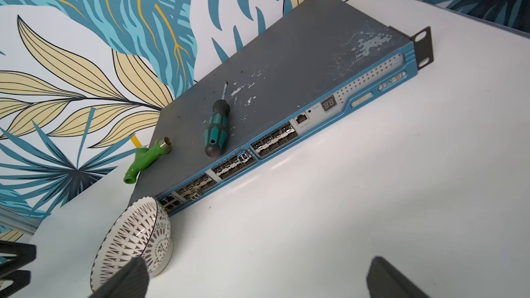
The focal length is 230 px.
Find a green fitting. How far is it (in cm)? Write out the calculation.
Location: (147, 156)
Edges: (124, 176), (167, 137)
Span in the image = √((167 − 124)² + (176 − 137)²) = 58 px
True span ≈ 10.7 cm
Depth = focal length × true span / span in the image = 230 × 10.7 / 58 = 42.4 cm
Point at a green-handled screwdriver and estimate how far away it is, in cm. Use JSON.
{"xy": [215, 135], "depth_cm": 29.6}
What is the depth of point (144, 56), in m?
0.510
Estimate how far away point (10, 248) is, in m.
0.231
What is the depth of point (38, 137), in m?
0.593
